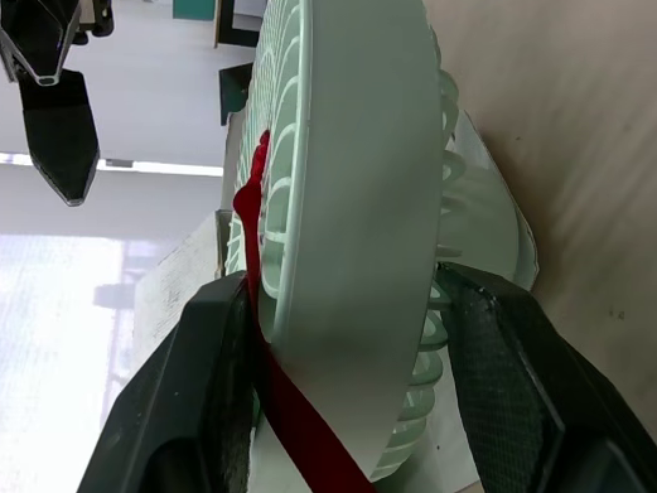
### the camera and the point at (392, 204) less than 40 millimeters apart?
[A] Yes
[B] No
B

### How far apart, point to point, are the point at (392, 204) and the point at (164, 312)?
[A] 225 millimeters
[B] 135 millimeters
A

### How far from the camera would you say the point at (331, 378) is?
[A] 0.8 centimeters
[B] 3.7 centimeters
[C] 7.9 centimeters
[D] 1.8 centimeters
C

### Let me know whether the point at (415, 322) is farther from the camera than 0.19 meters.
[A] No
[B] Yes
A

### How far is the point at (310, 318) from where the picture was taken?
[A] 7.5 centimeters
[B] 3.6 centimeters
A

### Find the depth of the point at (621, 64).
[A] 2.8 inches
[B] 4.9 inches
B

